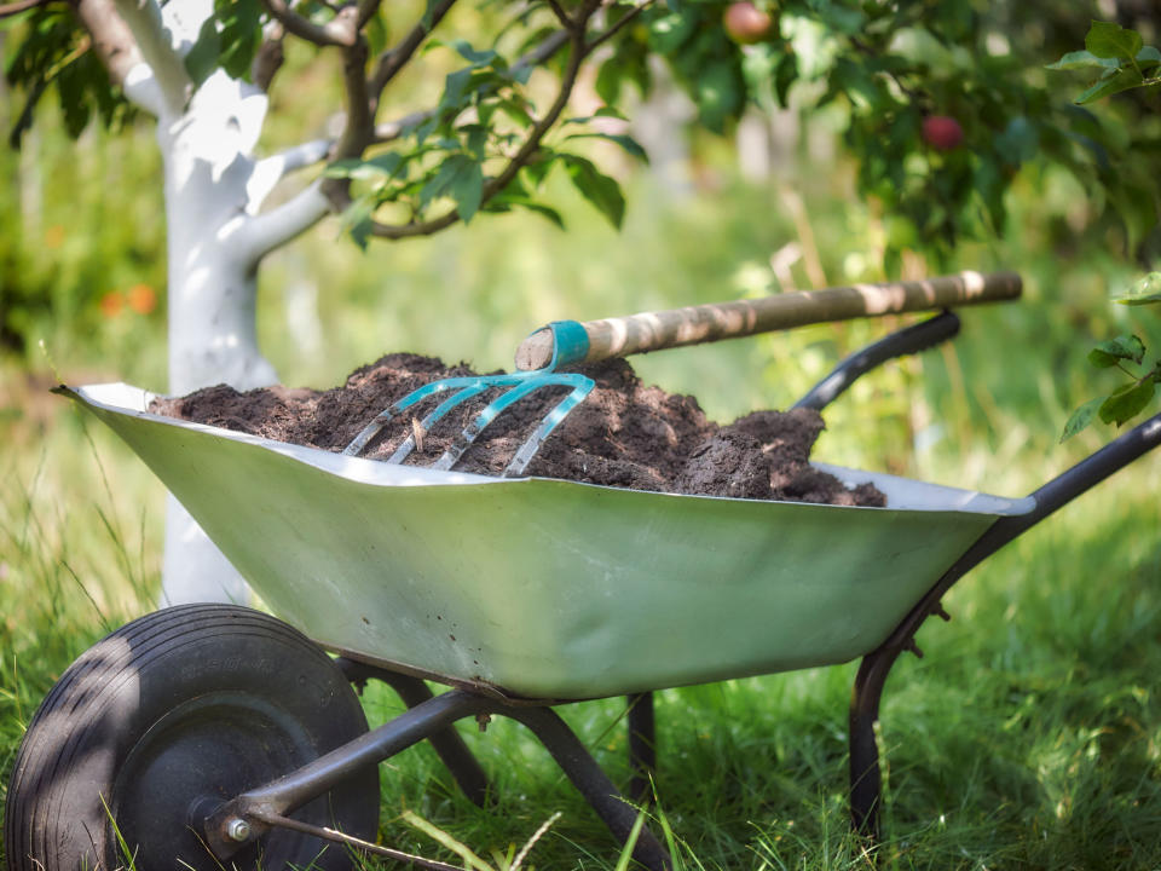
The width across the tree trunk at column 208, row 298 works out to 10 centimeters.
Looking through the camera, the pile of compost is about 145 centimeters away.
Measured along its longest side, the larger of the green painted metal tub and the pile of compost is the green painted metal tub.
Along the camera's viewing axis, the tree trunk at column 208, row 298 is 191 centimeters out.
